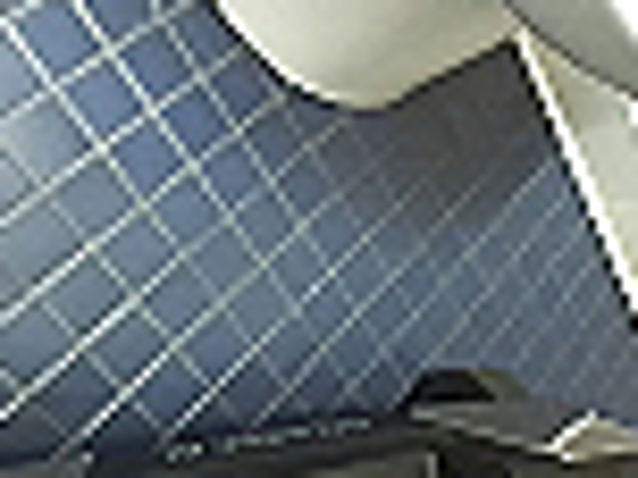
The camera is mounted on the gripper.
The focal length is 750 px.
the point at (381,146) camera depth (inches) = 29.5
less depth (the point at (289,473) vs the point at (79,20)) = point at (289,473)
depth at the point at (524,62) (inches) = 34.7
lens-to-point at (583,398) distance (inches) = 37.4
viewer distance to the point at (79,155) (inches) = 23.4
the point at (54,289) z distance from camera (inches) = 22.8
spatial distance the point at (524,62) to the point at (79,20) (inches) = 19.8
